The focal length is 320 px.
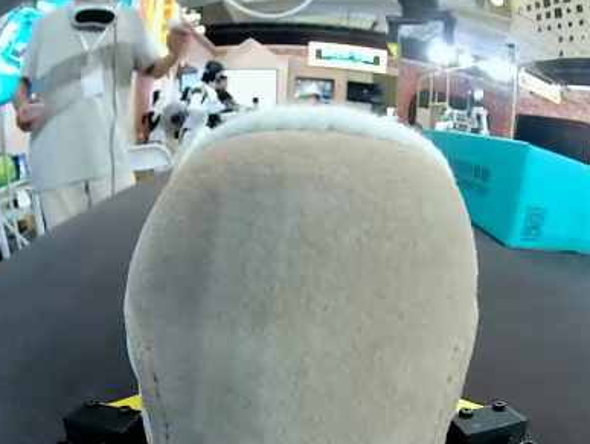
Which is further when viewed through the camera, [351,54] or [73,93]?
[351,54]

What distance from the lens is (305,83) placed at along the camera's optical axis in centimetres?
590.0

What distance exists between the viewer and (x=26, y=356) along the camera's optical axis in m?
0.138

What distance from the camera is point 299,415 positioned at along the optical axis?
48 mm

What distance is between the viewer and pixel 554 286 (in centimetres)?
25.5

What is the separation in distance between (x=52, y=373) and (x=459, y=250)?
20.3cm

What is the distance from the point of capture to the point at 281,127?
0.059 m

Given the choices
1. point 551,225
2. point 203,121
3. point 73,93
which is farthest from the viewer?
point 203,121

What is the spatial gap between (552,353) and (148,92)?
491.2cm

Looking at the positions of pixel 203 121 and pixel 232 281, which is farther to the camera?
pixel 203 121

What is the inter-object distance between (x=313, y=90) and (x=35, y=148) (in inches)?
226.61

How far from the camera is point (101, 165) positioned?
0.936m

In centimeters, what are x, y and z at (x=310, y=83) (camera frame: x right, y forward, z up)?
(29.0, 589.8, 274.3)

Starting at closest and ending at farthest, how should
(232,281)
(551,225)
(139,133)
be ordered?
1. (232,281)
2. (551,225)
3. (139,133)

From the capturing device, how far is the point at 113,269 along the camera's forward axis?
0.860 feet

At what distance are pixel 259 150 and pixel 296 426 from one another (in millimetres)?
49

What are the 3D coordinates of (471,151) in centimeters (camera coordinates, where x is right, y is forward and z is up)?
(28.3, 45.8, 12.3)

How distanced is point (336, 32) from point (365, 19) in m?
0.671

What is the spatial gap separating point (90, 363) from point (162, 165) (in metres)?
1.983

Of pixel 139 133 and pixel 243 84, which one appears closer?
pixel 139 133

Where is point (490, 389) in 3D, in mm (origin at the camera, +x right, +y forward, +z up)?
(109, 135, -88)

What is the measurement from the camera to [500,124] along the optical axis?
16.707 ft

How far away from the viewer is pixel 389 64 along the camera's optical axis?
5797mm
